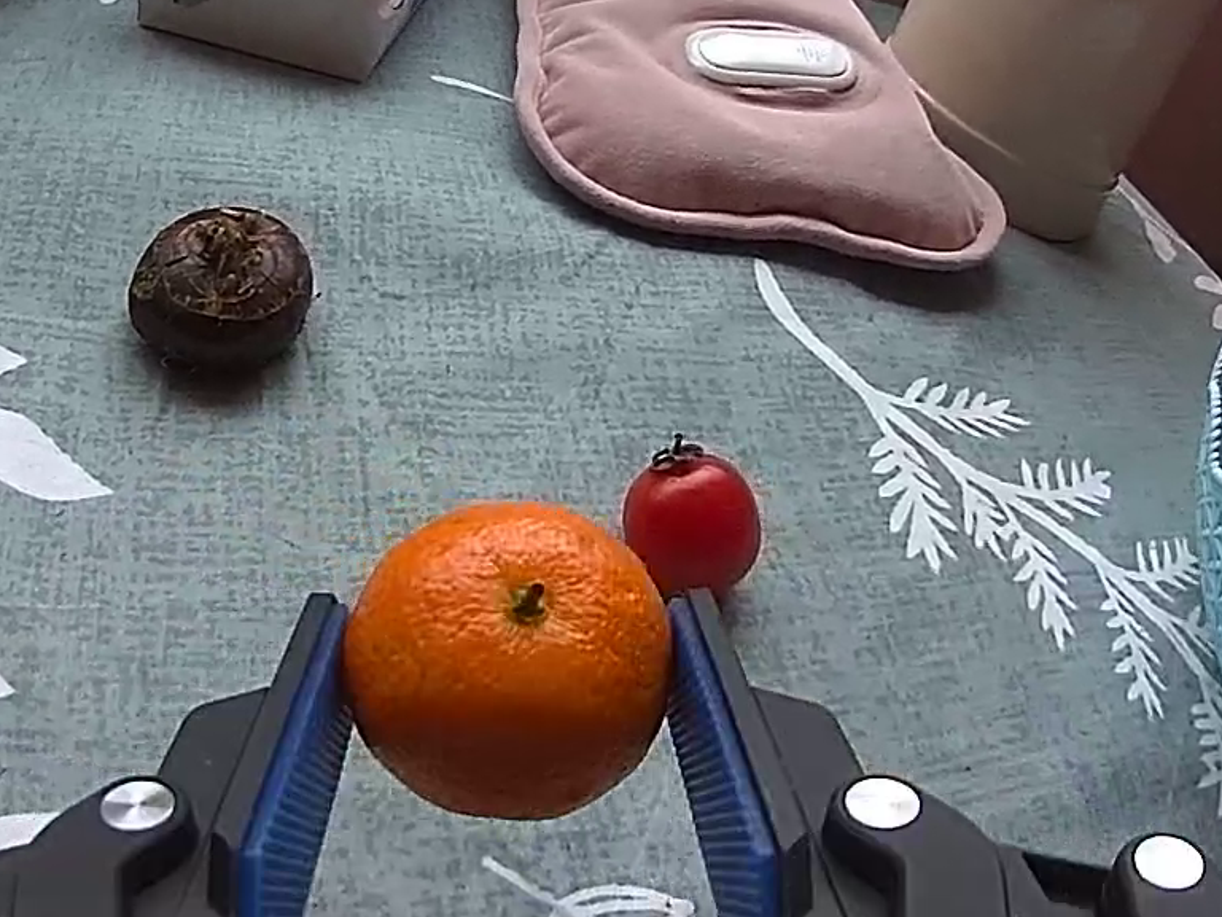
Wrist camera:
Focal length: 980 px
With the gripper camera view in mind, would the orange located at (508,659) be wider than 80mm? No.
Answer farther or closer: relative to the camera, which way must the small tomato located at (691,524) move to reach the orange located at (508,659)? Closer.
